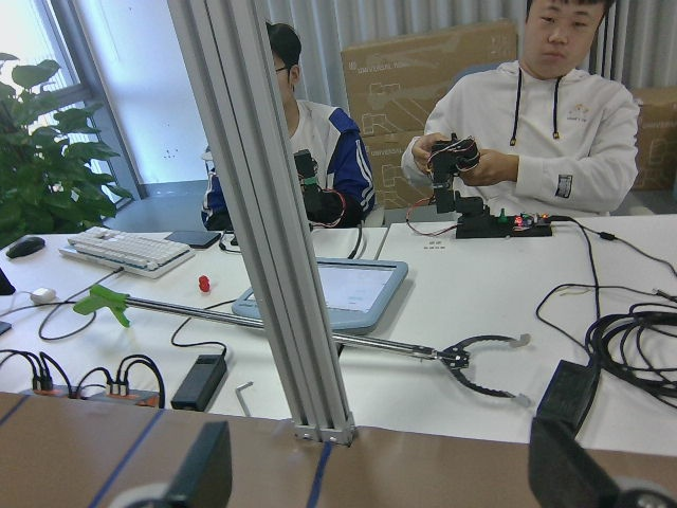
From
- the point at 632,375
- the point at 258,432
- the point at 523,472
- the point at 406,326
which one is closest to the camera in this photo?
the point at 523,472

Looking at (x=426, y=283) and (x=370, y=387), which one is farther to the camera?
(x=426, y=283)

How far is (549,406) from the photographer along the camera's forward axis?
60.7 cm

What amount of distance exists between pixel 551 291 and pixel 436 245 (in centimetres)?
27.9

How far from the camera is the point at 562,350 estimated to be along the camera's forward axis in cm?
72.7

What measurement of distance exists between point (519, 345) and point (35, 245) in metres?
1.374

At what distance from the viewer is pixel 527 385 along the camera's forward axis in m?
0.681

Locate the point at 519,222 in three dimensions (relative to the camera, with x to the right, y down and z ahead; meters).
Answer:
(0.385, -0.067, 1.057)

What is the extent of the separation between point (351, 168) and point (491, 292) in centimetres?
72.8

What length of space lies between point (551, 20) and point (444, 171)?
472mm

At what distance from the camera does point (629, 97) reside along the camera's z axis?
128.3 cm

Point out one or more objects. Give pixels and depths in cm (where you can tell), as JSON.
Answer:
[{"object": "aluminium post", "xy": [266, 212], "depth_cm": 41.6}, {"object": "white desk", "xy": [476, 319], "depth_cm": 82.5}, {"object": "potted plant", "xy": [42, 139]}, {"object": "daylit window", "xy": [61, 51]}]

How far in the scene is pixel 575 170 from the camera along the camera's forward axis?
4.007 ft

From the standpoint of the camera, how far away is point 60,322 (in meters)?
1.041

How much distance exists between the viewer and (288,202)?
0.409 meters

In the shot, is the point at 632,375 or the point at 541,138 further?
the point at 541,138

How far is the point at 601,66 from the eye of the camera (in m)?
2.833

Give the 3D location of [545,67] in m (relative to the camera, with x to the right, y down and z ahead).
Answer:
(0.514, -0.470, 1.235)
